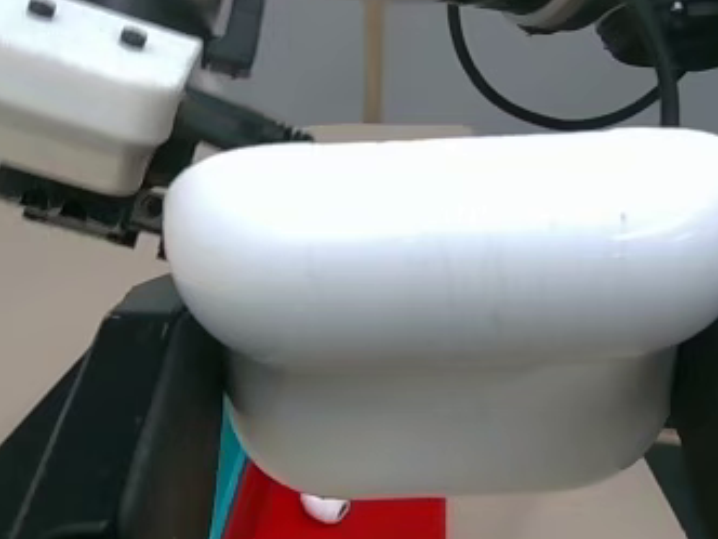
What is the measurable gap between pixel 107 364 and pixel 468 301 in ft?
0.105

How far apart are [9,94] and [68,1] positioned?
0.035 meters

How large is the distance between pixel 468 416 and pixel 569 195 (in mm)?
28

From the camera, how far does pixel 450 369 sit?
0.273 feet

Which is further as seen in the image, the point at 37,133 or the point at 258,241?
the point at 37,133

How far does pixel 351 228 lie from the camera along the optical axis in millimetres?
73

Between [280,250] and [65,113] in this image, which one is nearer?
[280,250]

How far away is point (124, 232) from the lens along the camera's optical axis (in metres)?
0.225

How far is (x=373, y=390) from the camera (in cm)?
8.7

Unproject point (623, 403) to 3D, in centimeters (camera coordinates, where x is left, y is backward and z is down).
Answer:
(-2.7, -8.9, 1.4)

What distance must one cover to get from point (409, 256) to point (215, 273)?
0.017 meters

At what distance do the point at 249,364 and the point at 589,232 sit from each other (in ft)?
0.118

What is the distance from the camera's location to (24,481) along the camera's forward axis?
0.065 metres

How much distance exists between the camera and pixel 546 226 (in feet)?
0.238

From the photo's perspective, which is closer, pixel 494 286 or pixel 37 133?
pixel 494 286

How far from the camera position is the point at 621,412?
89mm

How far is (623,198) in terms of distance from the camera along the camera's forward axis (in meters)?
0.073

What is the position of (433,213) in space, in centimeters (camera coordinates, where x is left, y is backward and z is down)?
(-0.6, -7.3, -0.5)

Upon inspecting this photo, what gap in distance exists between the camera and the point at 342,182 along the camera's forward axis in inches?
2.97

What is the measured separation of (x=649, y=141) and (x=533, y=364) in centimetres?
2.3

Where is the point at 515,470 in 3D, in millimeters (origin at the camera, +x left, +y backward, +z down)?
(-17, -93, 22)
